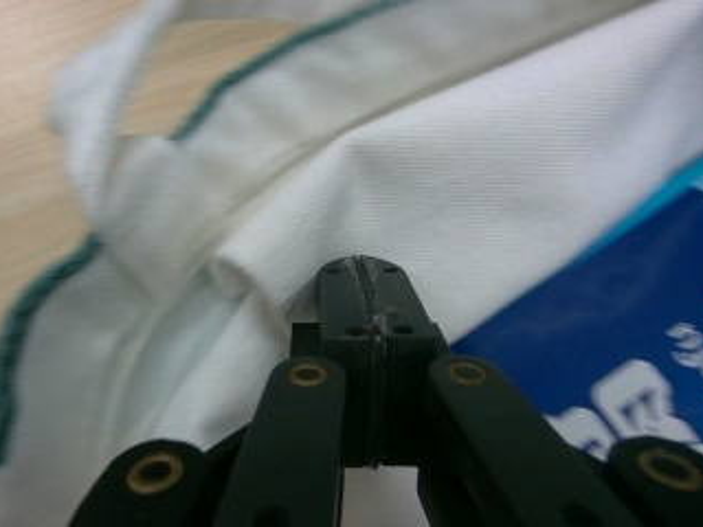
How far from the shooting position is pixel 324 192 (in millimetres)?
108

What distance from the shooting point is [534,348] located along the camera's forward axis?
0.10m

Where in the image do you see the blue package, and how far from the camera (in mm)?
[625,363], 112 mm

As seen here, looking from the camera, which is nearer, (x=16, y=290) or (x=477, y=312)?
(x=477, y=312)

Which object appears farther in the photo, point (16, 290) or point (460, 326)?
point (16, 290)

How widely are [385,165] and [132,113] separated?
0.468ft

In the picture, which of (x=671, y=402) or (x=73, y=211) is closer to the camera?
(x=671, y=402)

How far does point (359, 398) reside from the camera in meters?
0.08

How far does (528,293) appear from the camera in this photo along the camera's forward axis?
10.7cm

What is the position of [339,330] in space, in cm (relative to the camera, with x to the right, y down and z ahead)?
(-0.2, 1.1, 8.0)

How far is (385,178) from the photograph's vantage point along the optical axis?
4.32 inches

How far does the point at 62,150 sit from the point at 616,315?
0.666 ft

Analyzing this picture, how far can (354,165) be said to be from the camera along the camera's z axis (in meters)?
0.11

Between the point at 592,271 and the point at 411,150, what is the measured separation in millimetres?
47

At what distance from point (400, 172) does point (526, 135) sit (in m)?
0.03

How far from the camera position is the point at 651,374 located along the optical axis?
111 millimetres

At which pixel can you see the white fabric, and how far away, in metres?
[469, 165], 0.107 metres

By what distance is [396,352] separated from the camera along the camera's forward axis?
0.08 meters

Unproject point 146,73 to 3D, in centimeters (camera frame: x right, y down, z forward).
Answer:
(-9.2, -8.5, 20.7)
